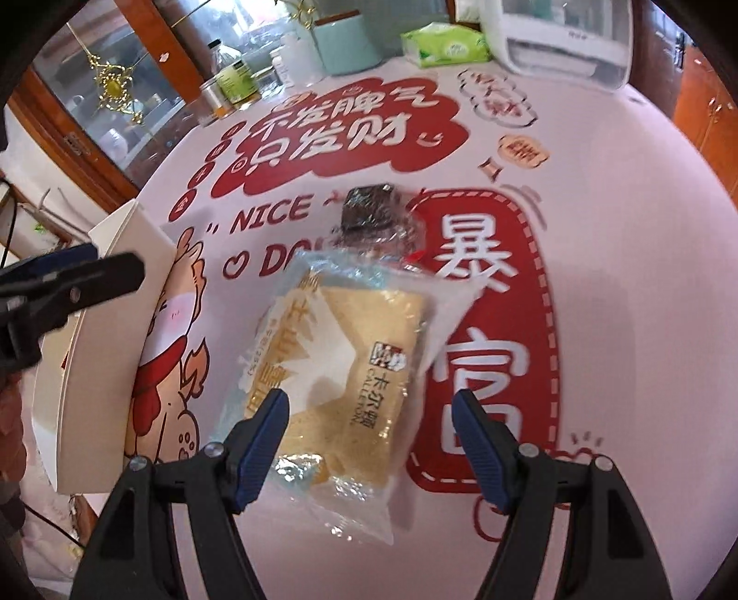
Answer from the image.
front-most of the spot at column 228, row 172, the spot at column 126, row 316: The spot at column 126, row 316
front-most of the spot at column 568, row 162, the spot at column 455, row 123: The spot at column 568, row 162
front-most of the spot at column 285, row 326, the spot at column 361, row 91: The spot at column 285, row 326
